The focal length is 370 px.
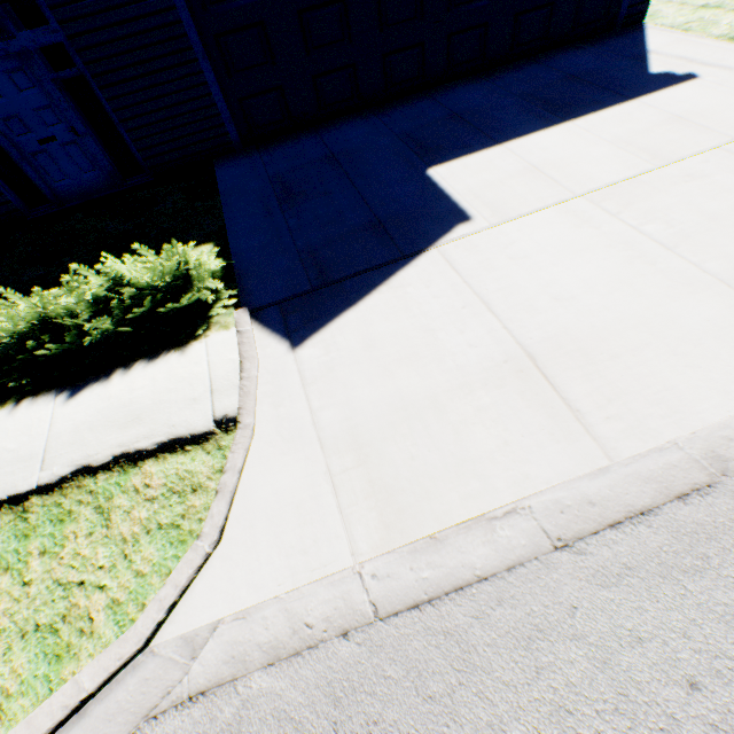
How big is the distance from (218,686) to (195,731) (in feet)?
0.78

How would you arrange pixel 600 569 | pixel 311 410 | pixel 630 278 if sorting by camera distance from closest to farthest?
pixel 600 569
pixel 311 410
pixel 630 278

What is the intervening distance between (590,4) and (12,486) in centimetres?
1269

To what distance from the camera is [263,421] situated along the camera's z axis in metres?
3.55

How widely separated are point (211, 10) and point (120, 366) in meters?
6.11

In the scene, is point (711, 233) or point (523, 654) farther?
point (711, 233)

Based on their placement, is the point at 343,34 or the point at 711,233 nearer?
the point at 711,233

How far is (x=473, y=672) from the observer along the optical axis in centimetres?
228

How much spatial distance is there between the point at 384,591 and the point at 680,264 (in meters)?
4.36

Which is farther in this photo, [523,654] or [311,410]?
[311,410]

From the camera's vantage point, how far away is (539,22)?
7.69 m

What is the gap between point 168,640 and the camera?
2.63 meters

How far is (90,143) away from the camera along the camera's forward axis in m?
6.70

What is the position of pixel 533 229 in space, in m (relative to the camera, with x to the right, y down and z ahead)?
(2.12, -1.74, 4.66)

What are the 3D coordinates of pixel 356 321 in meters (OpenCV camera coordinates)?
(-0.12, -0.51, 4.16)

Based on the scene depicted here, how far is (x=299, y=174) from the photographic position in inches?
257

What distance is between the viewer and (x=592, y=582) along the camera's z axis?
8.04 feet

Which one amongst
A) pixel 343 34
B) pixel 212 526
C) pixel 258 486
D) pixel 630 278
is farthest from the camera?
pixel 343 34

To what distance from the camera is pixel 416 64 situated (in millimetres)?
7527

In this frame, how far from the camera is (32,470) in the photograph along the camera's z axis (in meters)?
3.58

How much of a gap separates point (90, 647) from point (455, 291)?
4427 millimetres

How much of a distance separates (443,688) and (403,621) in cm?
41

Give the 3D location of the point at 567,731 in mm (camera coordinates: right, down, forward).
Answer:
(1130, 2056, 2072)
